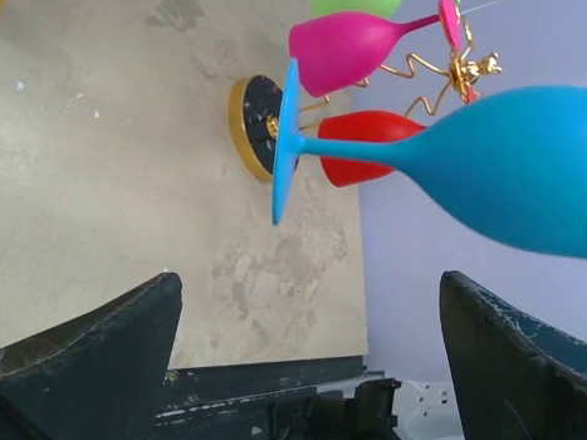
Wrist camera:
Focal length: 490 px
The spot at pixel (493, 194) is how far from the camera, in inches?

7.5

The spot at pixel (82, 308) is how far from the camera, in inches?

16.9

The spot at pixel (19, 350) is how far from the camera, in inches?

3.6

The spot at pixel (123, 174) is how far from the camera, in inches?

19.1

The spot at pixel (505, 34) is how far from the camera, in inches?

37.9

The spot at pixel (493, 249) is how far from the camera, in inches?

34.7

